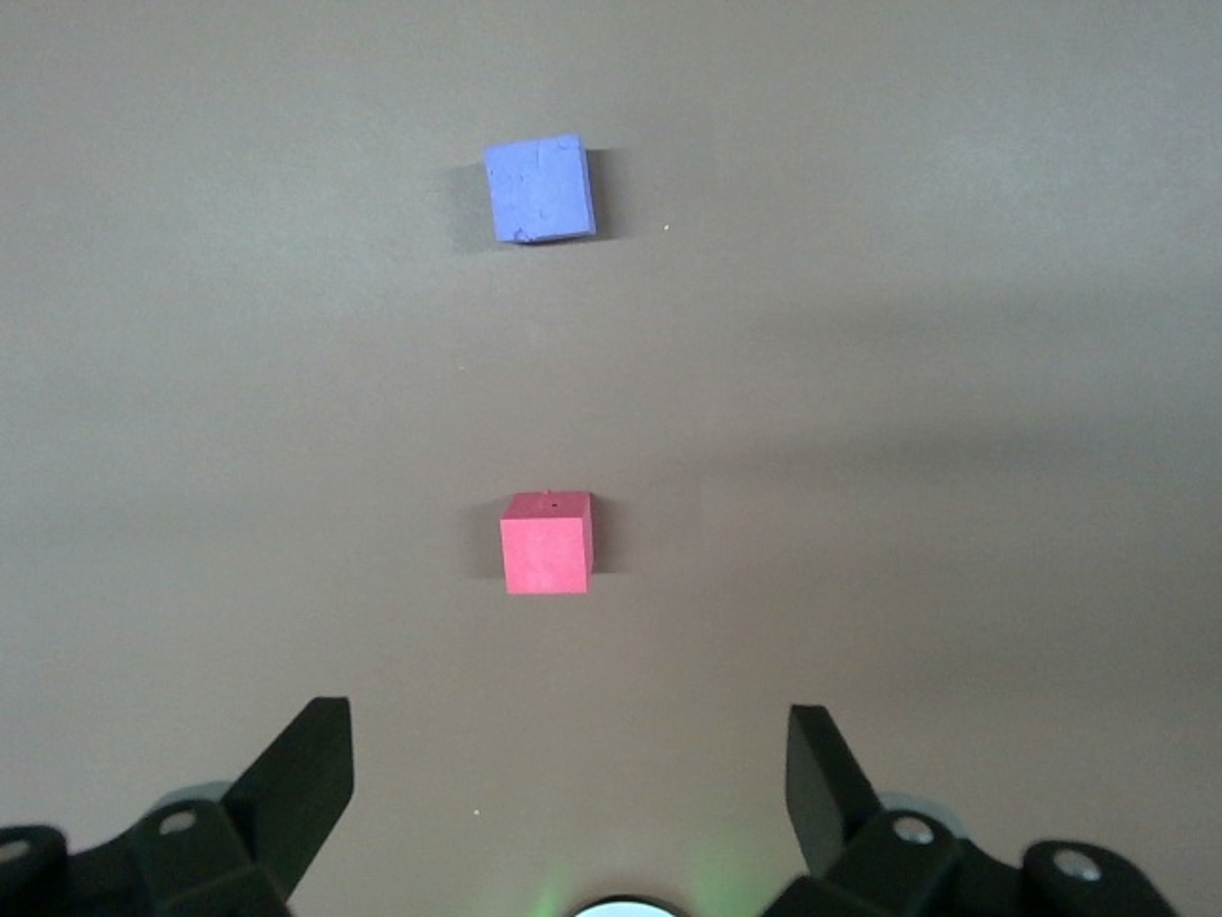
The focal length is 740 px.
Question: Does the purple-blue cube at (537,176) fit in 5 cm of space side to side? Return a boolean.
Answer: False

